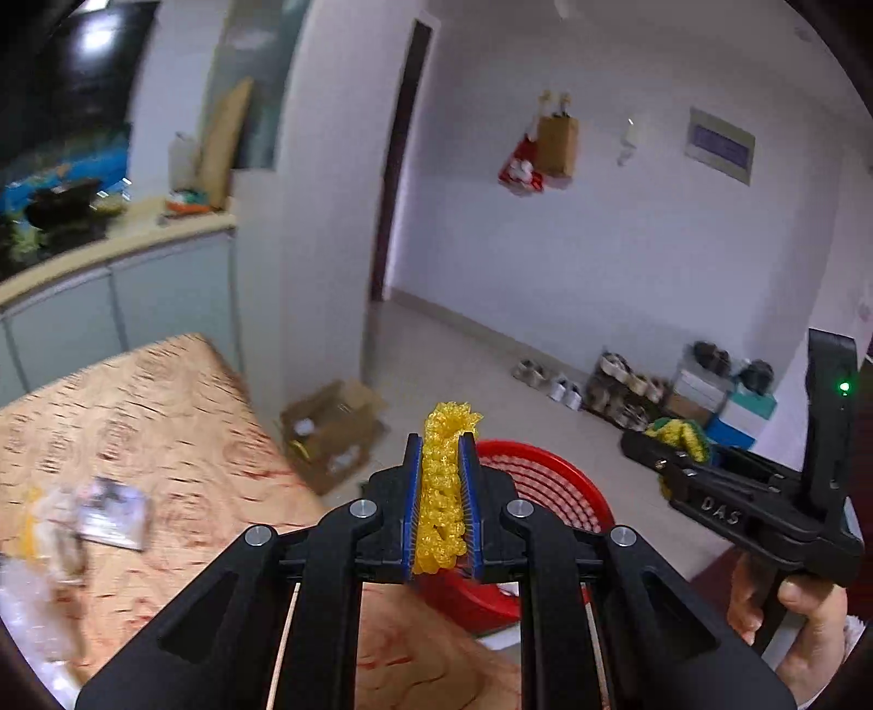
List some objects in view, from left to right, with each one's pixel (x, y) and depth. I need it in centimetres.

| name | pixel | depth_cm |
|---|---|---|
| wooden cutting board | [221, 140] | 65.5 |
| cardboard box | [329, 434] | 91.4 |
| red gift bag | [518, 173] | 151.2 |
| shoe | [520, 372] | 175.8 |
| shoe | [536, 378] | 171.1 |
| red plastic basket | [540, 477] | 36.2 |
| cardboard box | [557, 137] | 131.1 |
| shoe | [559, 384] | 167.8 |
| shoe | [572, 399] | 161.1 |
| shoe | [613, 365] | 147.9 |
| cardboard box | [678, 405] | 132.4 |
| cardboard box | [711, 393] | 119.9 |

